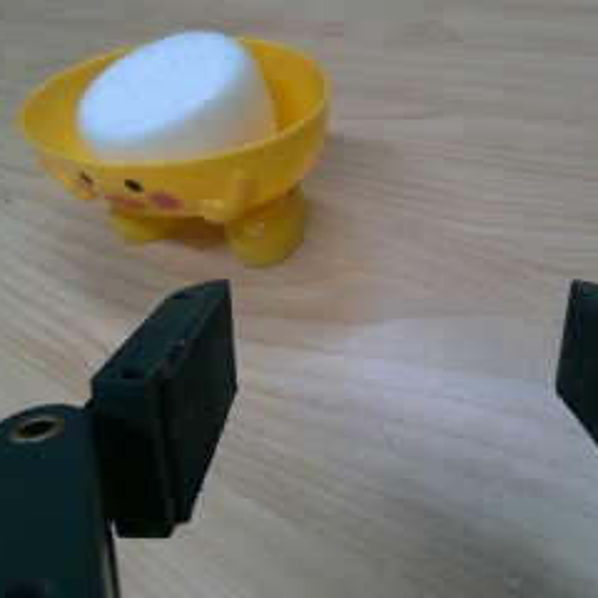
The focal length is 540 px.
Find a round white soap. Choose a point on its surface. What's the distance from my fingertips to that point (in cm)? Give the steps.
Where the fingertips would meet: pixel (395, 330), depth ~ 11.2 cm
Round white soap: pixel (175, 105), depth ~ 16.8 cm
Forward = object depth - fingertip depth = 16.8 - 11.2 = 5.6 cm
Right of the fingertips ~ -6.4 cm
Down from the fingertips ~ -6.7 cm
Distance = sqrt(forward**2 + right**2 + down**2) = sqrt(5.6**2 + (-6.4)**2 + (-6.7)**2) = 10.8 cm
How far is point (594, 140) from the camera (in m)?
0.21
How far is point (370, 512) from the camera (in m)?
0.14
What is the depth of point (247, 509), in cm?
15.2
